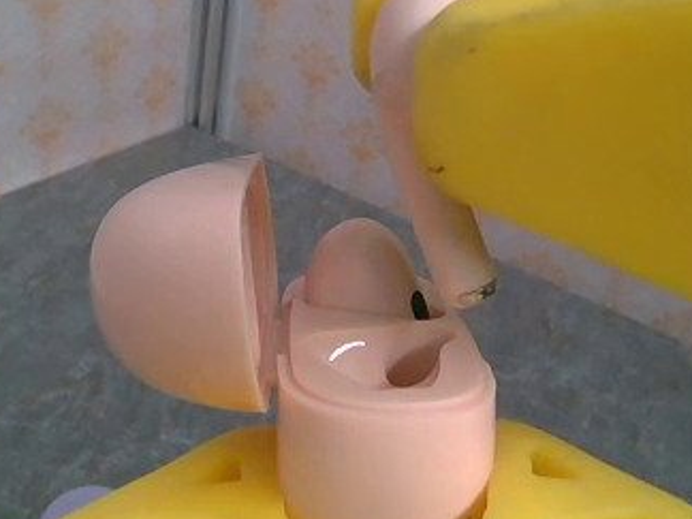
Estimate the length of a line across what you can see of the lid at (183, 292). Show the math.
Real span ~ 2.1 cm
Opposite edges: (183, 169), (183, 398)
Span in pixels = 398 - 169 = 229 px
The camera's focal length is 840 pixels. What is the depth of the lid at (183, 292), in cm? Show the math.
Depth = focal length * real span / span in pixels = 840 * 2.1 / 229 = 7.7 cm
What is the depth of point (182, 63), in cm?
91.0
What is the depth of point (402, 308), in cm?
9.0
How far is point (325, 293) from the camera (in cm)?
8.9
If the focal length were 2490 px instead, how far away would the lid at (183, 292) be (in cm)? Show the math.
Depth = focal length * real span / span in pixels = 2490 * 2.1 / 229 = 22.8 cm
